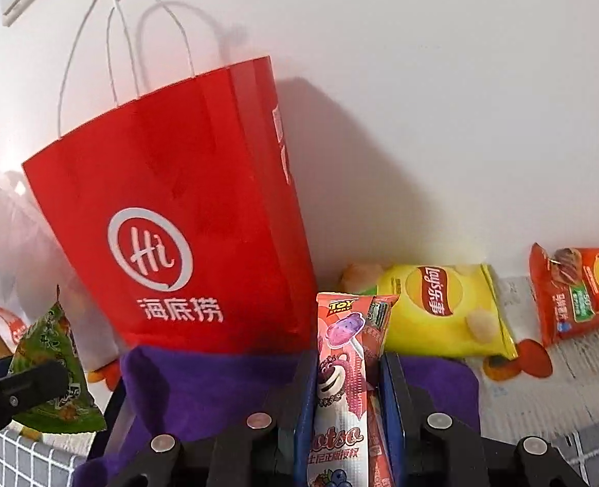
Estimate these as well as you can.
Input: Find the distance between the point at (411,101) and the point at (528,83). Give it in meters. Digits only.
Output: 0.12
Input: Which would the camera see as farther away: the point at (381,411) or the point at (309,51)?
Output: point at (309,51)
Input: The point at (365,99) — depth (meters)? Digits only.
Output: 0.26
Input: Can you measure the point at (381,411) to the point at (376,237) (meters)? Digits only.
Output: 0.26
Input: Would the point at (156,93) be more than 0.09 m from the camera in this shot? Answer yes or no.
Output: Yes.
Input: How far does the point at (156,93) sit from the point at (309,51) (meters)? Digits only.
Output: 0.14
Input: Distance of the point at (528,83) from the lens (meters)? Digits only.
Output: 0.22
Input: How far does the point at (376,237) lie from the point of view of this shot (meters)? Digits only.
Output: 0.34
